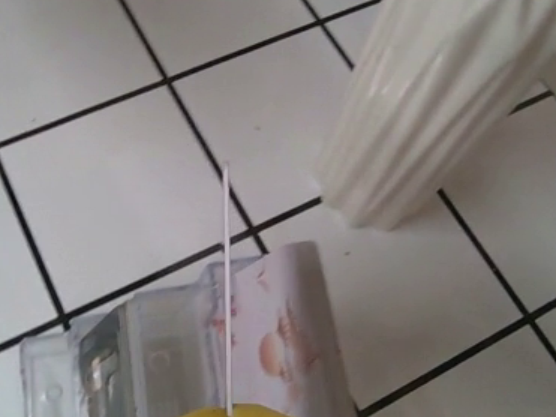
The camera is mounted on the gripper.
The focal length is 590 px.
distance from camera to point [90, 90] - 31.5 cm.
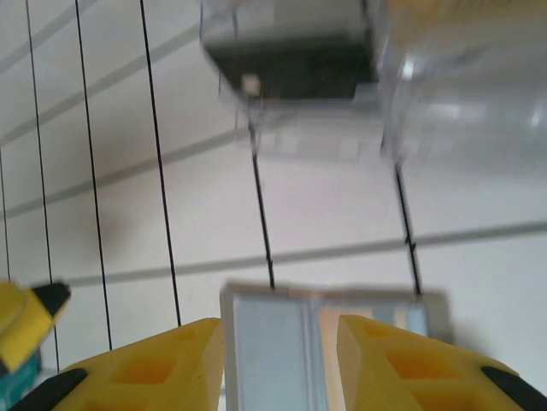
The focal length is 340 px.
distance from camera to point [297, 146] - 23.9 cm.
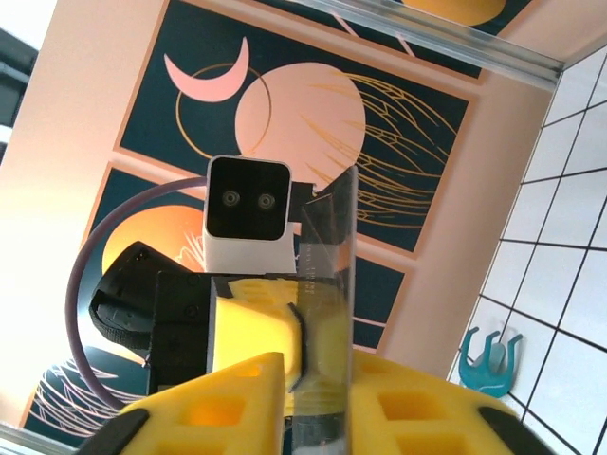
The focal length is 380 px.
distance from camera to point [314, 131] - 72.2 cm.
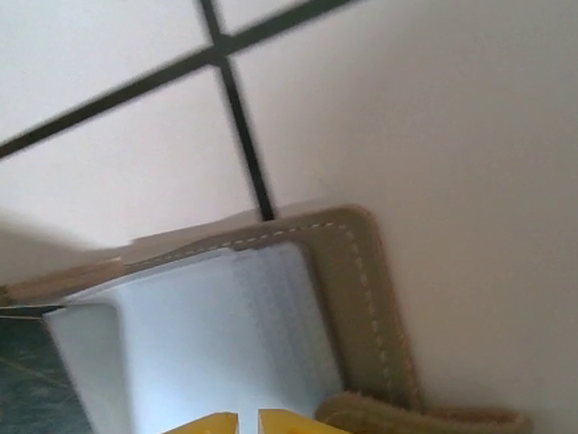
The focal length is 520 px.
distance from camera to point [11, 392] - 11.4 cm.
